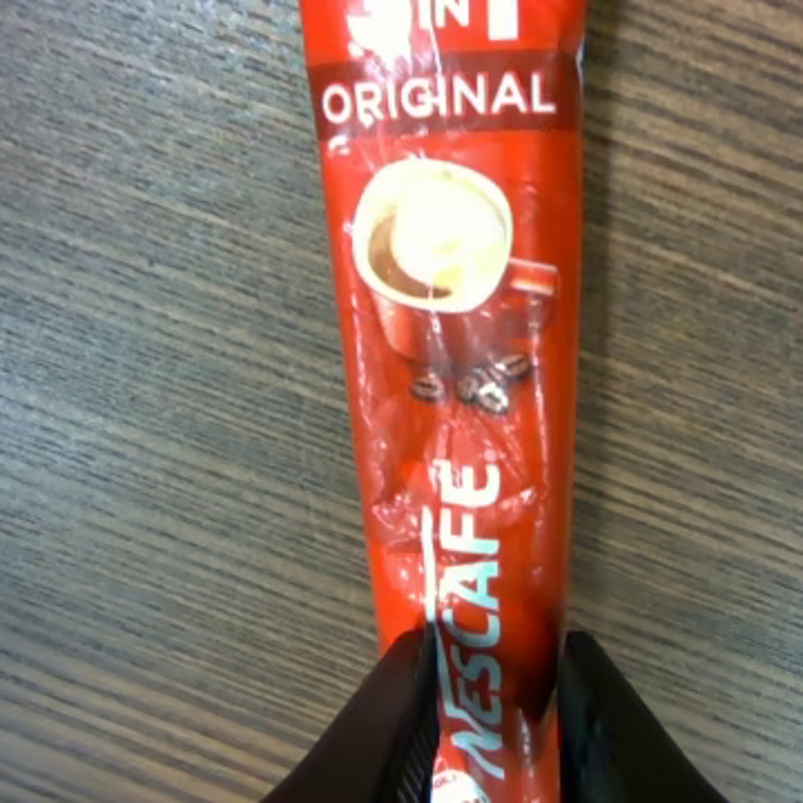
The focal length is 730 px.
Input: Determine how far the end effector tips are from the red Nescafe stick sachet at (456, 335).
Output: approximately 0.046m
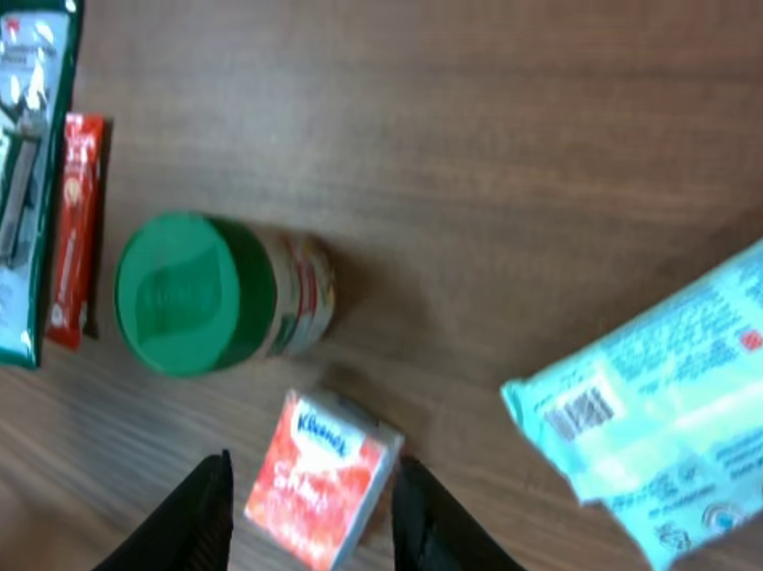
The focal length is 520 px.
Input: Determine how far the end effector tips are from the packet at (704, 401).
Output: approximately 0.148m
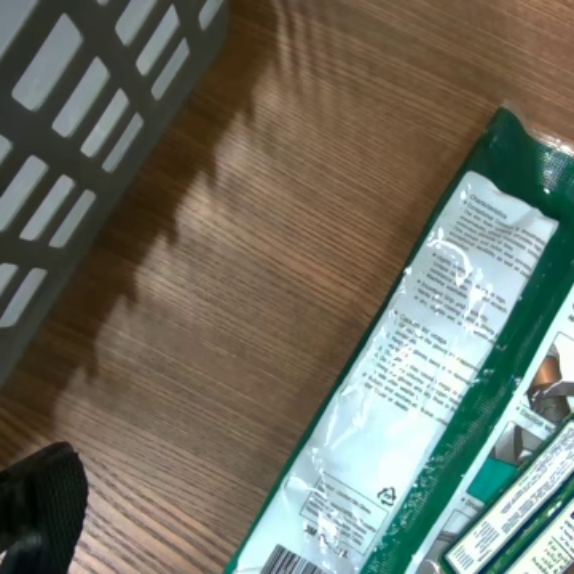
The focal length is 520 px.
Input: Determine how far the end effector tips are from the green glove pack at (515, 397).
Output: approximately 0.159m
